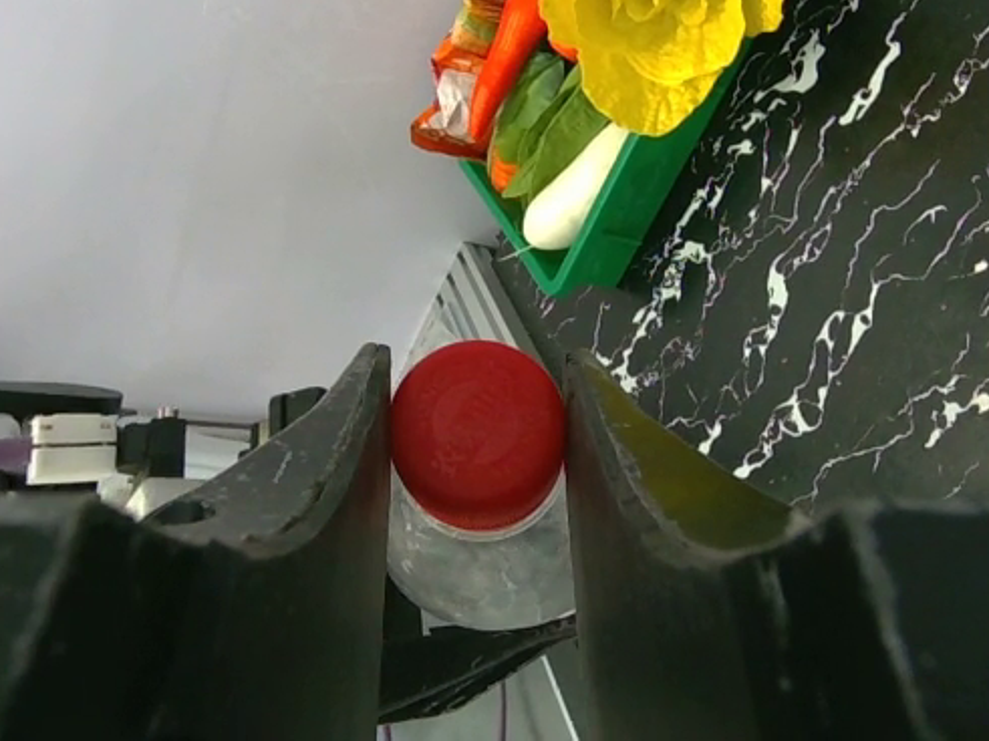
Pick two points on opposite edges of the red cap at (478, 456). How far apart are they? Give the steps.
Real size ≈ 3.1 cm
Endpoints: (478, 341), (478, 528)
Apparent size = 528 - 341 = 187 px
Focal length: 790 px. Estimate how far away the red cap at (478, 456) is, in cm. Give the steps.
Distance = focal length · real size / apparent size = 790 · 3.1 / 187 = 13.1 cm
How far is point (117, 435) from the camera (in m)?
0.193
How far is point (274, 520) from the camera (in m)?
0.072
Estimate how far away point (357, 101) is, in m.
0.727
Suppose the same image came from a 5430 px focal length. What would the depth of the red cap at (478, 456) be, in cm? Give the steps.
Distance = focal length · real size / apparent size = 5430 · 3.1 / 187 = 90.0 cm
